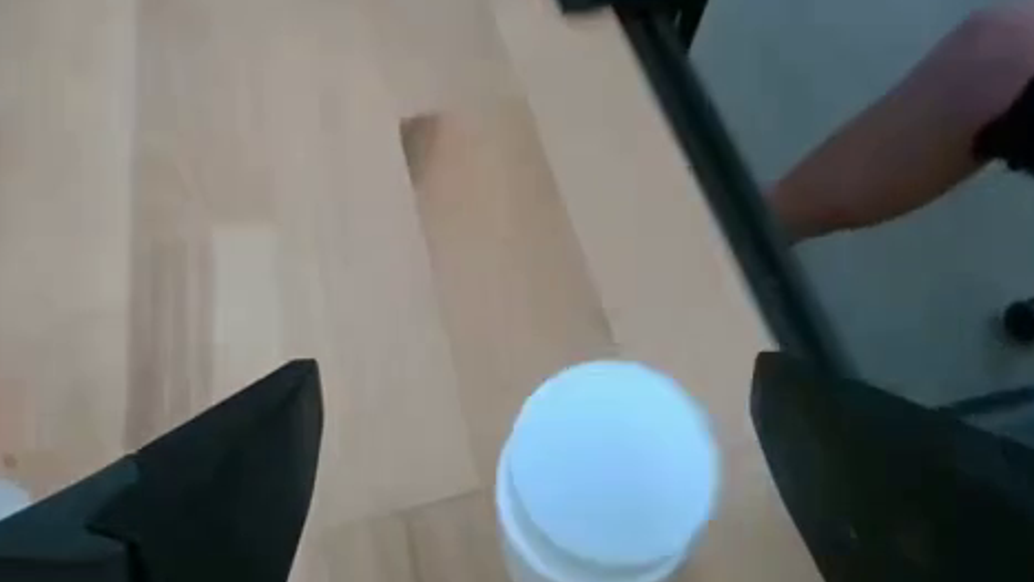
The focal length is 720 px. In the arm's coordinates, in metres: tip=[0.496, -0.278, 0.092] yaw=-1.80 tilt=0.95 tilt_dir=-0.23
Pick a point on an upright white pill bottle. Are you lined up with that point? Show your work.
Upright white pill bottle: at (605, 479)
Going straight down, the gripper lands at: (525, 423)
Gap right in the picture ≈ 0.013 m
Gap up in the picture ≈ -0.010 m
Picture right, in the arm's axes = (cos(yaw), sin(yaw)) = (cos(-1.80), sin(-1.80)) = (-0.227, -0.974)
Picture up, in the arm's axes = (-sin(yaw), cos(yaw)) = (0.974, -0.227)
Move = gap right × picture right + gap up × picture up = 0.013 × (-0.227, -0.974) + (-0.010) × (0.974, -0.227) = (-0.013, -0.010) m
Goal = tip + move = (0.496, -0.278) + (-0.013, -0.010) = (0.483, -0.288) m
Length of the move = √((-0.013)² + (-0.010)²) = 0.016 m
Lined up (within 0.02 m)? 0.016 < 0.02, so yes
